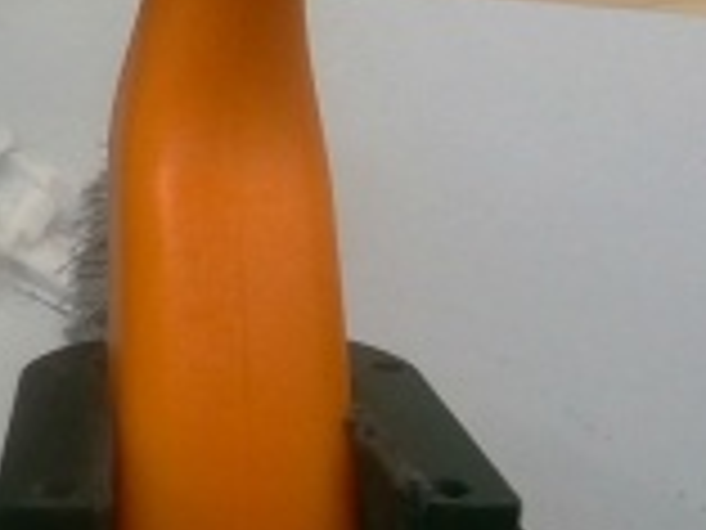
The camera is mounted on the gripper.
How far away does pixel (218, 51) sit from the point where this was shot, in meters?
Pixel (218, 51) is at a depth of 0.10 m.
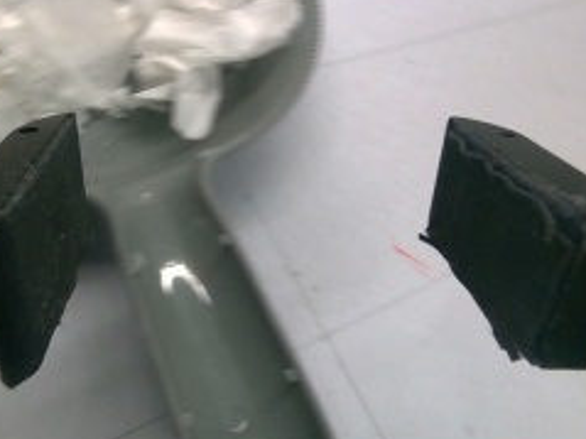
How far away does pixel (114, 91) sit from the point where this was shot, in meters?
Pixel (114, 91) is at a depth of 0.17 m.
